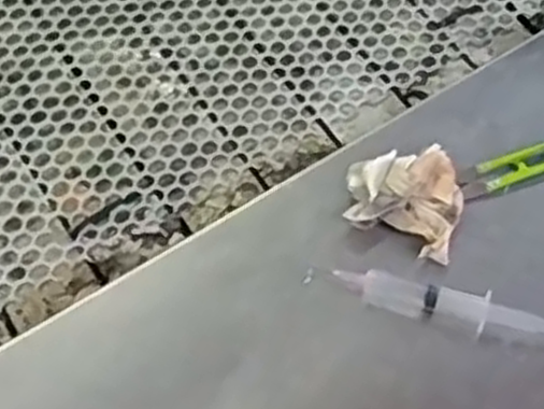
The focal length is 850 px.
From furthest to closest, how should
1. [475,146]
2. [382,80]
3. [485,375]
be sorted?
1. [382,80]
2. [475,146]
3. [485,375]

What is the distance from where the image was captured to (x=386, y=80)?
668 millimetres

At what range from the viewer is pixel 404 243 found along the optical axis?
56.4cm

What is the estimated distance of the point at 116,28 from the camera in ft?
2.318

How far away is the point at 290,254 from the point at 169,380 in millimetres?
112

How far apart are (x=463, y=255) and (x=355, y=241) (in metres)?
0.073

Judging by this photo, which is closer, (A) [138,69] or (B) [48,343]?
(B) [48,343]

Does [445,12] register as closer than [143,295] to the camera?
No

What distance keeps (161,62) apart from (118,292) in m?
0.217

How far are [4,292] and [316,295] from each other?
0.214 meters

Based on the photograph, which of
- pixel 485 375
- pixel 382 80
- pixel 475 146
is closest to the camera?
pixel 485 375

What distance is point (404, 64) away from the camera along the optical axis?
2.211 feet

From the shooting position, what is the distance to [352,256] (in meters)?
0.565

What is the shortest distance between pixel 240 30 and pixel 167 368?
297 mm

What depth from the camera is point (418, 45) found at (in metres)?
0.681

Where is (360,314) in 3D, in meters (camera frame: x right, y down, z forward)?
(0.058, 0.072, 0.550)

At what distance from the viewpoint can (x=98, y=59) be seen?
0.690m

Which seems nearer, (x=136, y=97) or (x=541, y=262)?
(x=541, y=262)

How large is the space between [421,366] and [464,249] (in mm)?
83

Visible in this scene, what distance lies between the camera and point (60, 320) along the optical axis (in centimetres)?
53.8

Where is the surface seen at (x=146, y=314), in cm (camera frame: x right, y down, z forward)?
(-7.7, 6.9, 53.9)

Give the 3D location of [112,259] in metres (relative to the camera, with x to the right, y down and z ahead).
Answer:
(-0.111, 0.039, 0.609)

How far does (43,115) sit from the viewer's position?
668 mm
